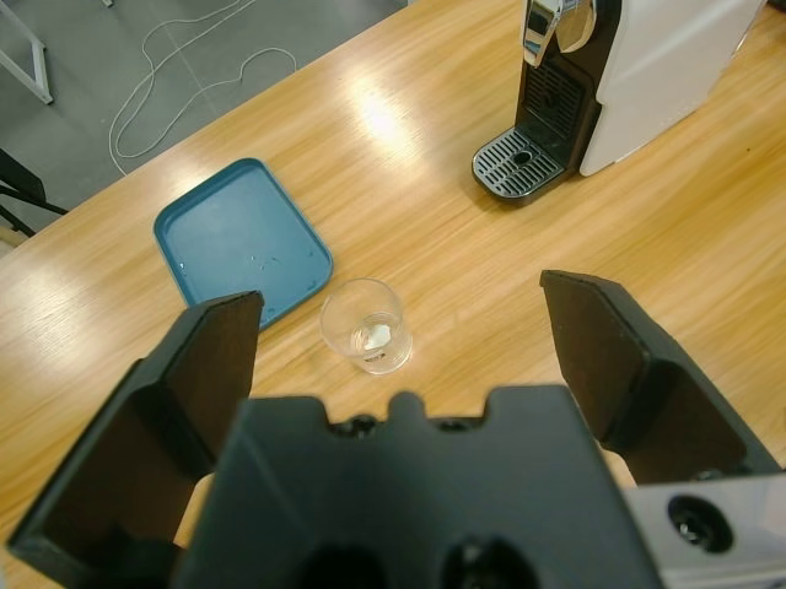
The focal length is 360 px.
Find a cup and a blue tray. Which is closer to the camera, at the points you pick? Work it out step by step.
Cup: at (361, 319), depth ≈ 39.0 cm
Blue tray: at (233, 236), depth ≈ 46.0 cm
Compare the depths: 39.0 < 46.0
Closer: cup
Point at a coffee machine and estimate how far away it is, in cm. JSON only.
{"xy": [615, 70], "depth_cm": 28.0}
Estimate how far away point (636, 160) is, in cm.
40.4
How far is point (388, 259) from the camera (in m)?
0.414
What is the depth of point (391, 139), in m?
0.475
